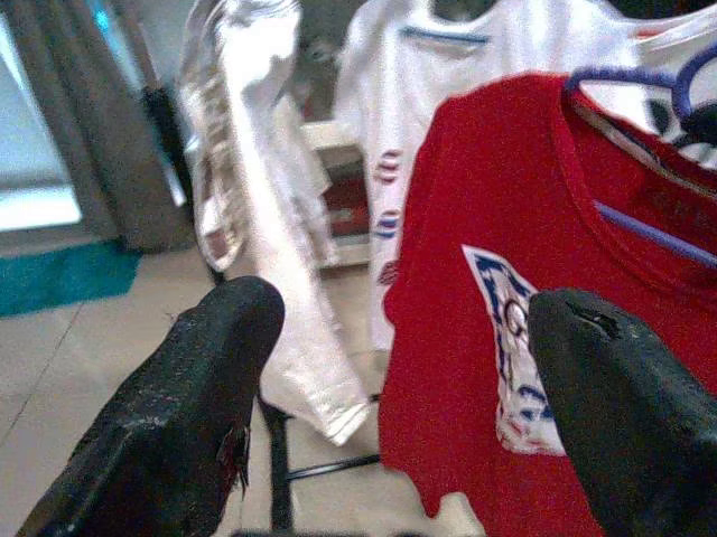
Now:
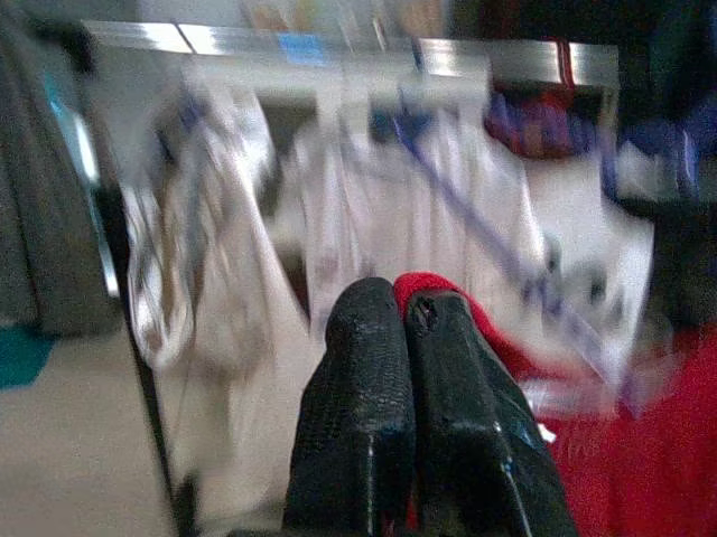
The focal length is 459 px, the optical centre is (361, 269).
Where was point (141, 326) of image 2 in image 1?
[206, 238]
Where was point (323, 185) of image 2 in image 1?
[379, 70]
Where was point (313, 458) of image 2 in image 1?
on the gripper
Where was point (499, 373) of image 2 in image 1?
on the gripper
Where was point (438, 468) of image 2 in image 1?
on the gripper
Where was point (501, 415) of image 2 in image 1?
on the gripper
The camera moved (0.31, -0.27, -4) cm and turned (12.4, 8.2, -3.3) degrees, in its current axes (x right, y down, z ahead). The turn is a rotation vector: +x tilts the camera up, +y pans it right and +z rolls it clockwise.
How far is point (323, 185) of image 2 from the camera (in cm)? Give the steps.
In image 1: (379, 70)
Lens distortion: small
With the camera's turn undone = (379, 70) rotated by (-12.4, -8.2, 3.3) degrees = (322, 179)
Parallax in y = 179 - 185 = -6 px, too small to triangulate
Estimated depth ≈ 68.7 cm
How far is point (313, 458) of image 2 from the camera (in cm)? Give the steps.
In image 1: it moves with the camera, so can't triangulate
Estimated depth ≈ 5.9 cm
